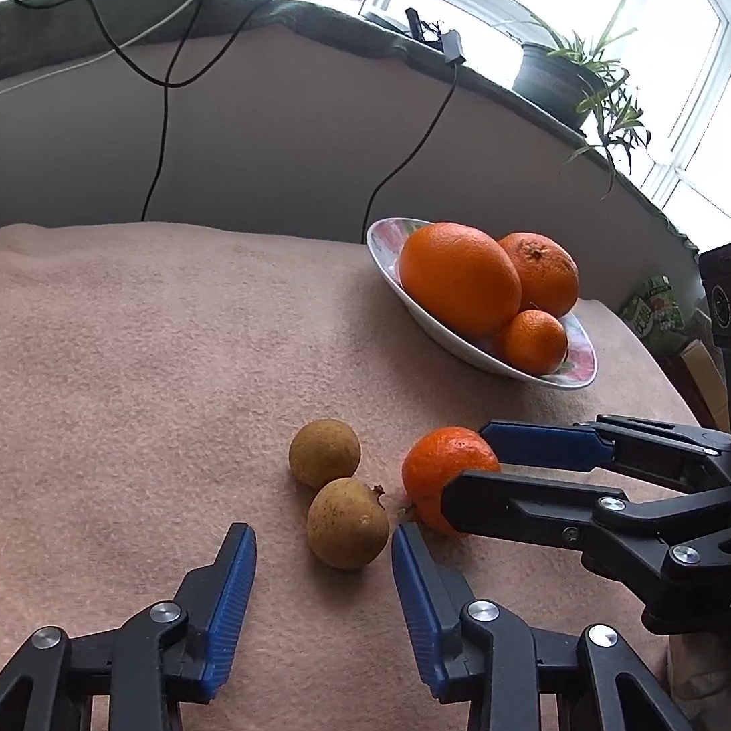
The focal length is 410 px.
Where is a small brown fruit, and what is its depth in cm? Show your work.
Pixel: (326, 449)
Endpoints: (289, 465), (357, 438)
Span in the image = sqrt((357 - 289)^2 + (465 - 438)^2) = 73 px
Real span: about 2.6 cm
Depth = focal length * real span / span in the image = 410 * 2.6 / 73 = 14.6 cm
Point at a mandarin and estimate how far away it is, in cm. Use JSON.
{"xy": [457, 271], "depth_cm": 19.7}
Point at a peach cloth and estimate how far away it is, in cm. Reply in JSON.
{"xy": [37, 422], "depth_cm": 12.9}
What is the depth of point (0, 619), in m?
0.084
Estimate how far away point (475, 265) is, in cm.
19.5
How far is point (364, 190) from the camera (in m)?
0.394
